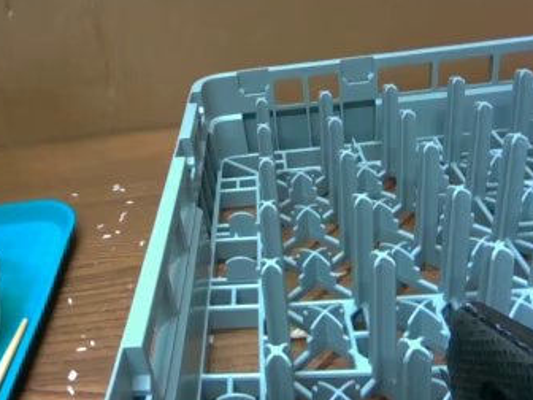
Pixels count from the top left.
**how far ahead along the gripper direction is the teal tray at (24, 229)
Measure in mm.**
approx. 324 mm

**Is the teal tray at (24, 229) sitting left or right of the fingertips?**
left

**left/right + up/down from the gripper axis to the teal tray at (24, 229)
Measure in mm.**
left 166 mm / down 202 mm

